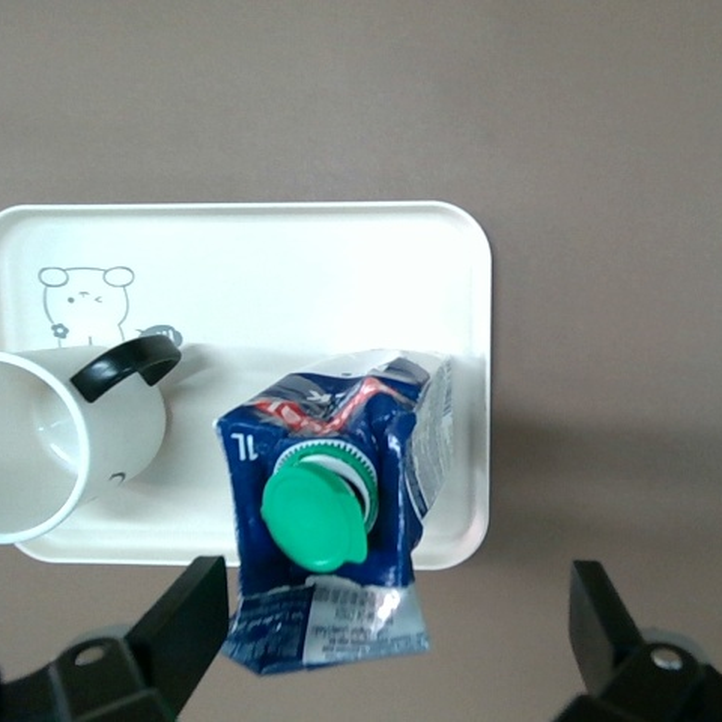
Does the green cap at pixel x=313, y=519 miss out on being the less distant of it and the cup from the lens?
(a) yes (b) no

b

If you cut out the cup and the green cap at pixel x=313, y=519 and pasted them in a row reversing their left-to-right order, which would be leftmost, the cup or the green cap at pixel x=313, y=519?
(a) the green cap (b) the cup

a

In the camera view, is neither 'the gripper is right of the cup' nor 'the cup is left of the gripper' false?
(a) no (b) yes

b

